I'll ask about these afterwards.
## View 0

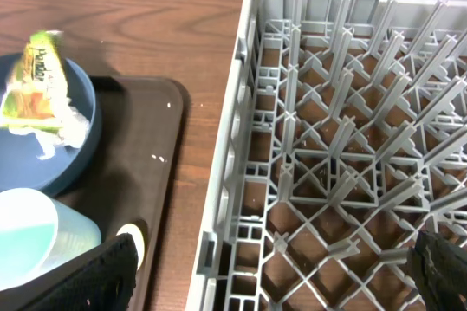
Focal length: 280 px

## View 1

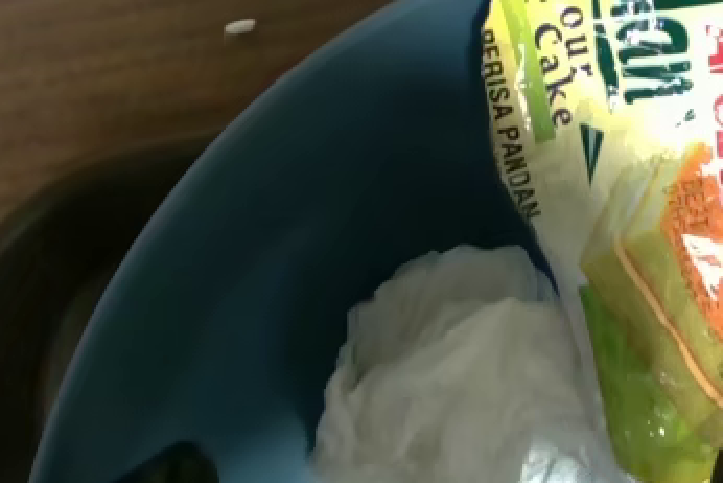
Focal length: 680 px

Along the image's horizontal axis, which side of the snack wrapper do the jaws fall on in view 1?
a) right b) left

b)

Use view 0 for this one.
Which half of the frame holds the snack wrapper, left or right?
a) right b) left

b)

